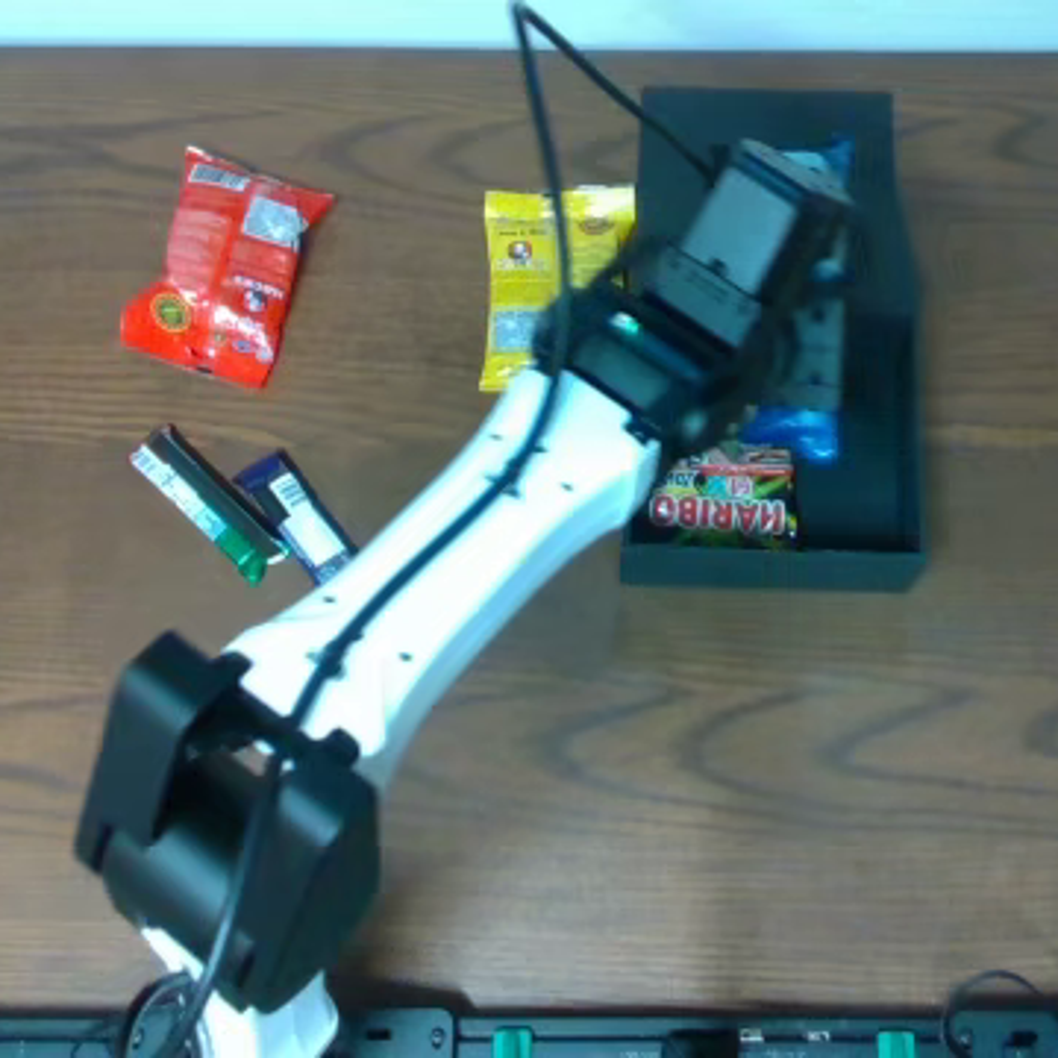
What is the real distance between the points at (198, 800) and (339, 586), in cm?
9.3
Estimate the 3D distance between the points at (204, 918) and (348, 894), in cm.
4.9
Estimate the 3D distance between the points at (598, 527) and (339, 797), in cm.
16.2
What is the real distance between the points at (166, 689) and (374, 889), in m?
0.122
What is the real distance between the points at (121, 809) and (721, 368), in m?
0.279
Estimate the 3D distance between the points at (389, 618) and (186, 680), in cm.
6.9
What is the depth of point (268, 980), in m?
0.458
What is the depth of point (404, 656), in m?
0.459
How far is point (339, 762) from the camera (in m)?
0.431
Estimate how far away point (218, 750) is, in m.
0.499
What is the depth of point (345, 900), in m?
0.478
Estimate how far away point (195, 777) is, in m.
0.482
